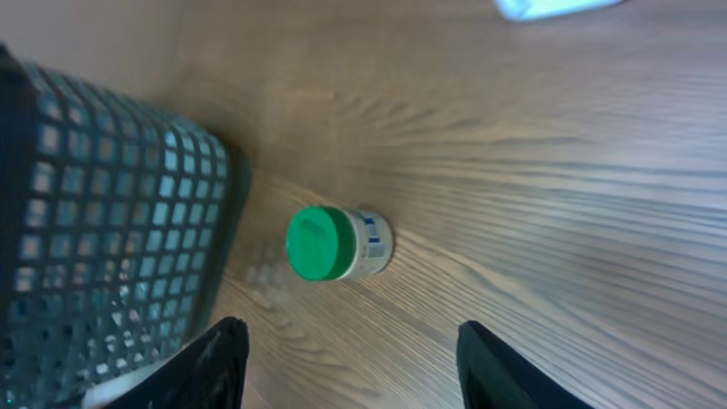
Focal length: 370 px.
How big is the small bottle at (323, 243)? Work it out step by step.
Actual size ≈ 9.9 cm
Endpoints: (286, 243), (392, 243)
Apparent size = 392 − 286 = 106 px
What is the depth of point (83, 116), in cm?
35.5
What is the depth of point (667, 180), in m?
0.237
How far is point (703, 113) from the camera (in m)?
0.229
